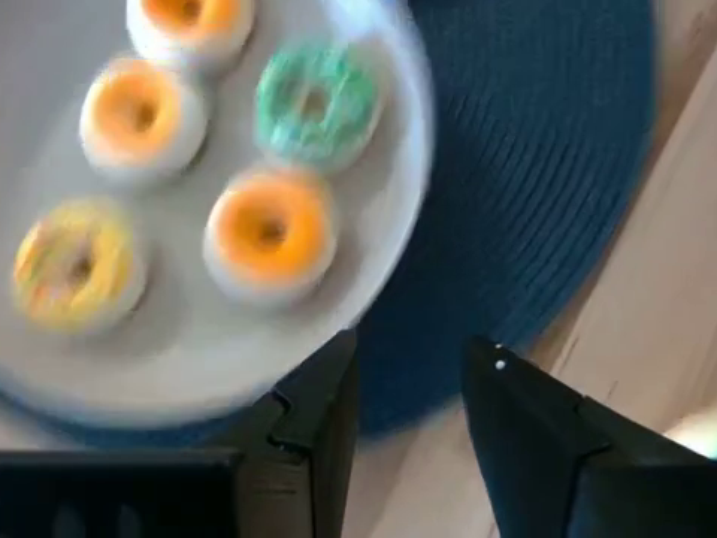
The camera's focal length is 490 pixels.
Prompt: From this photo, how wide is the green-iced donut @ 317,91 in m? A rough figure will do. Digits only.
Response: 0.05

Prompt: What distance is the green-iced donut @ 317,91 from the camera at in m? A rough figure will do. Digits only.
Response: 0.18

